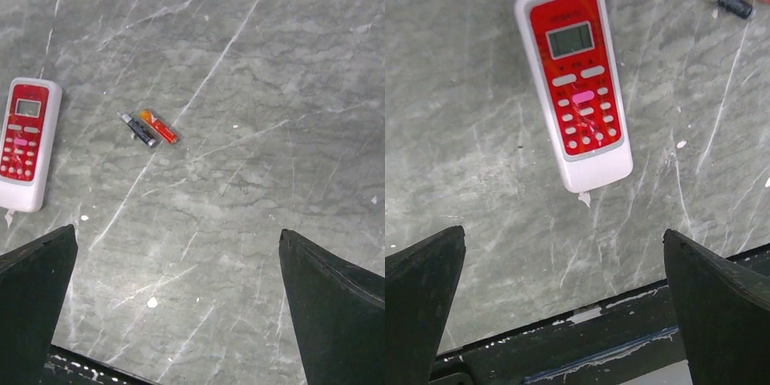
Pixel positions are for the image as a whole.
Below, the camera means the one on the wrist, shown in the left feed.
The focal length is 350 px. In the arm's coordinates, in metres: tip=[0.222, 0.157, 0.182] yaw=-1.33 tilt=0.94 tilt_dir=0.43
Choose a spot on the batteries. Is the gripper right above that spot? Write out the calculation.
Batteries: pixel (163, 131)
Going straight down, the gripper lands at: (230, 219)
Gap right in the image ≈ -0.059 m
Gap up in the image ≈ 0.080 m
Image right, in the arm's axes = (cos(yaw), sin(yaw)) = (cos(-1.33), sin(-1.33)) = (0.238, -0.971)
Image up, in the arm's axes = (-sin(yaw), cos(yaw)) = (0.971, 0.238)
Move = gap right × image right + gap up × image up = -0.059 × (0.238, -0.971) + 0.080 × (0.971, 0.238) = (0.064, 0.076) m
Goal = tip + move = (0.222, 0.157) + (0.064, 0.076) = (0.286, 0.233) m
Length of the move = √(0.064² + 0.076²) = 0.099 m
Lined up (within 0.02 m)? 0.099 ≥ 0.02, so no
